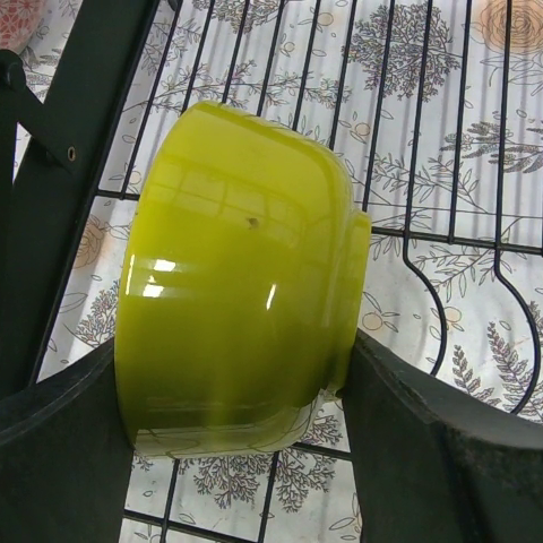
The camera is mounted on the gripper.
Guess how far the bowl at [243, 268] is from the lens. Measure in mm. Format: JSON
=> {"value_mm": 105}
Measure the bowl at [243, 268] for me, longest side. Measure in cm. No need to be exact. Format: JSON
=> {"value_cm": 8}
